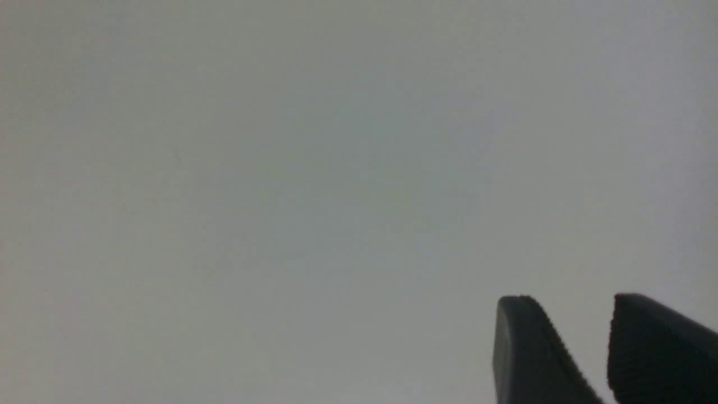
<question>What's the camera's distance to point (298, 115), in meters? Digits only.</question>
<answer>0.391</answer>
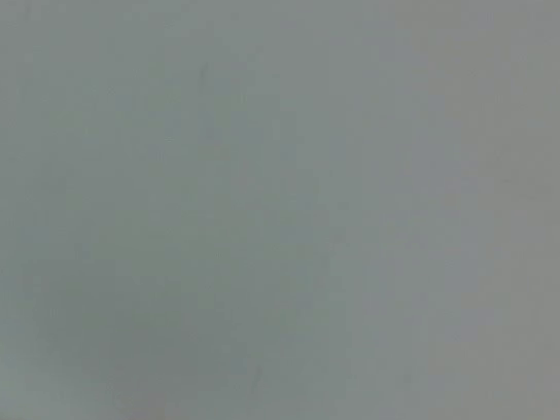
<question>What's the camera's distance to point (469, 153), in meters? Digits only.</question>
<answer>0.614</answer>
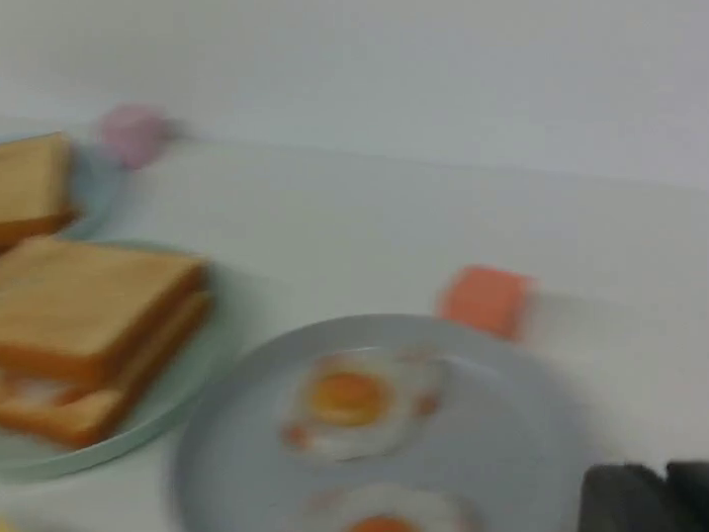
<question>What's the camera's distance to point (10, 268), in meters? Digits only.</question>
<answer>0.512</answer>
